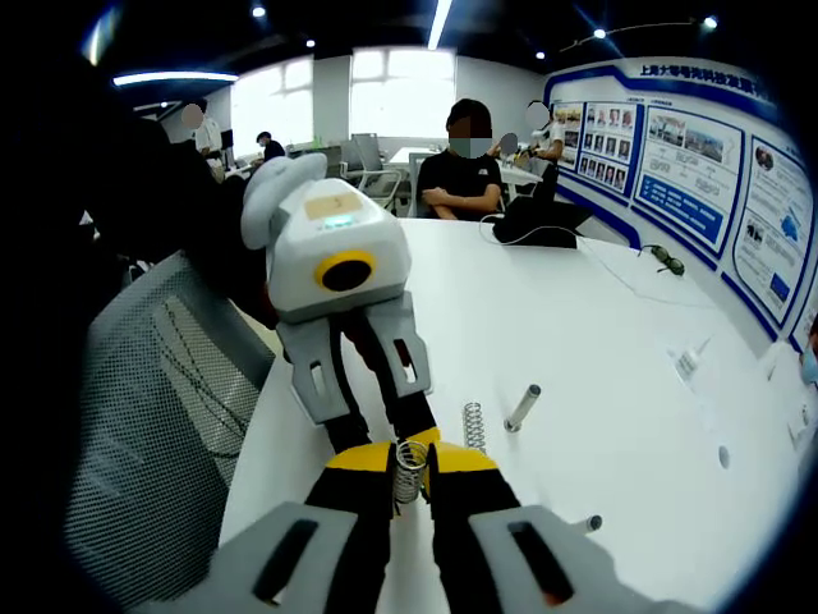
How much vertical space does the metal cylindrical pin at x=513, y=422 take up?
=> around 5.8 centimetres
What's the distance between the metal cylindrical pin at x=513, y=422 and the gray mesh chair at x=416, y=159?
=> around 122.7 centimetres
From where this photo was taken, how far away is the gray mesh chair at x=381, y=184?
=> around 220.0 centimetres
